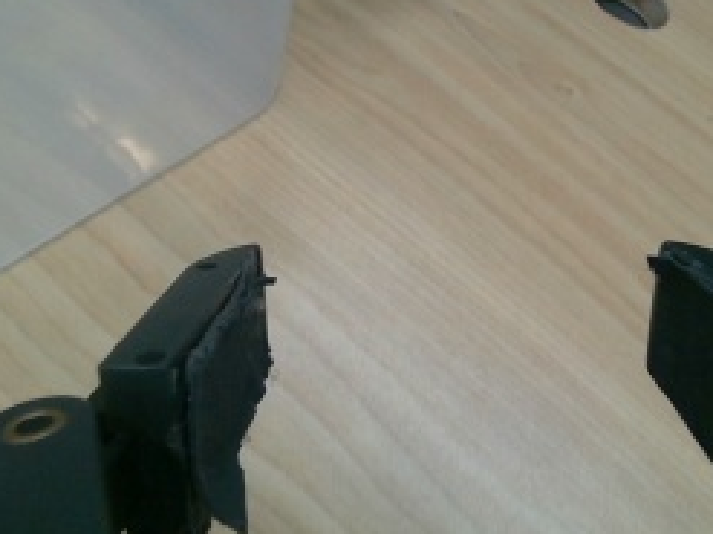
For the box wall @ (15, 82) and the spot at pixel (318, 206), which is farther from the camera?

The spot at pixel (318, 206) is more distant.

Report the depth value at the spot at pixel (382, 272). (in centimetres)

The depth is 20.6 centimetres.

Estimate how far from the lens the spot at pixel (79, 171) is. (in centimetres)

The depth is 17.9 centimetres.

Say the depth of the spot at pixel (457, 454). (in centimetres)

I'd say 18.1 centimetres.

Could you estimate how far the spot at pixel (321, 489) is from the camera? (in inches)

Somewhere near 6.7 inches.

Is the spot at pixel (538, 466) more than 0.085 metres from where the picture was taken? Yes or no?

yes

